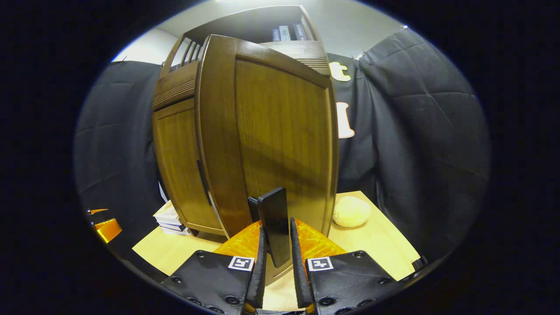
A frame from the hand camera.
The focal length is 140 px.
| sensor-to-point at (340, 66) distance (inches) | 40 |
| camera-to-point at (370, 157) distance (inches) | 42 |
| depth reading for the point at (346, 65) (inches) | 40 |
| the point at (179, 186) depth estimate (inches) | 15 |
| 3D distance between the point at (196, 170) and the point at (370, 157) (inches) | 50 |
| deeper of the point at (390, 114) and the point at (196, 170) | point at (390, 114) |
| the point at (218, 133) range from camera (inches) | 4 |
